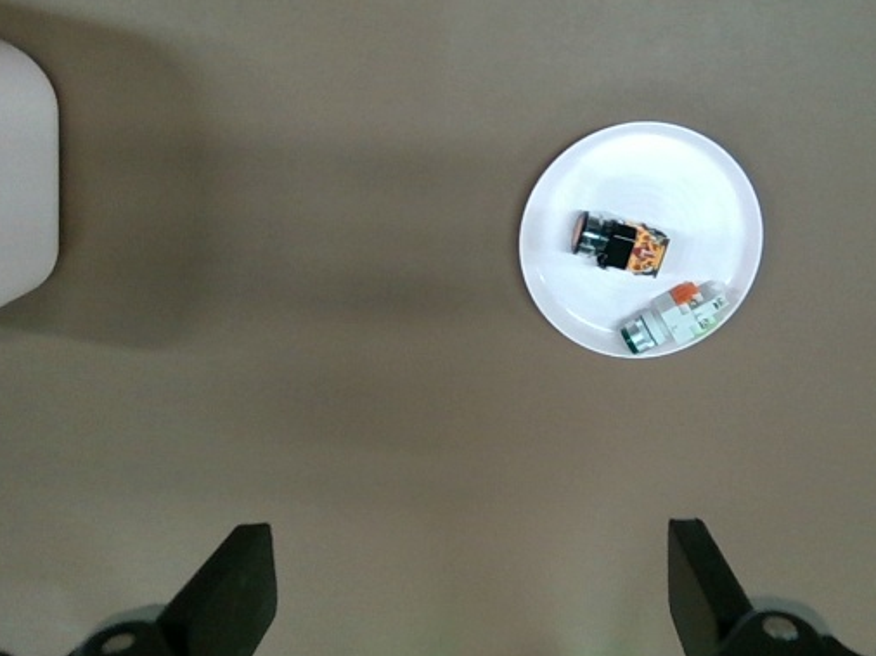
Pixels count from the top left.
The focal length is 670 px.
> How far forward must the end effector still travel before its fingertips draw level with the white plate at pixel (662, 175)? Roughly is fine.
In the pointing direction, the distance still to close between the jaws and the white plate at pixel (662, 175) is 360 millimeters.
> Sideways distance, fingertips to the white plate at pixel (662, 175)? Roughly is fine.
With respect to the gripper tips, the lateral displacement of the white plate at pixel (662, 175) is 126 millimeters right.
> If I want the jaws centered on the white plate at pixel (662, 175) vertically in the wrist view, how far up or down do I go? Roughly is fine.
The up/down offset of the white plate at pixel (662, 175) from the tool axis, in the gripper frame, is 106 millimeters up.
